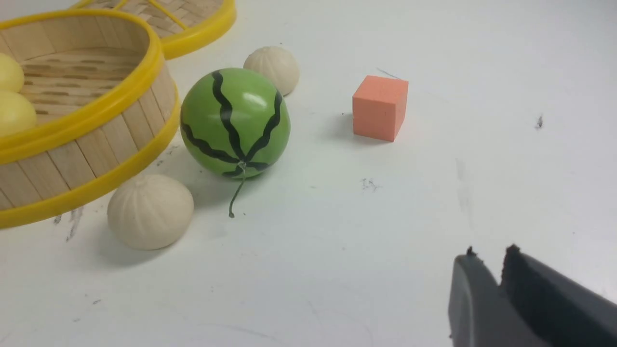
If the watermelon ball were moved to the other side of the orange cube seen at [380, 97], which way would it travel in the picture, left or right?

right

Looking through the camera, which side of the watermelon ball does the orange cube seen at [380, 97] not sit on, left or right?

left

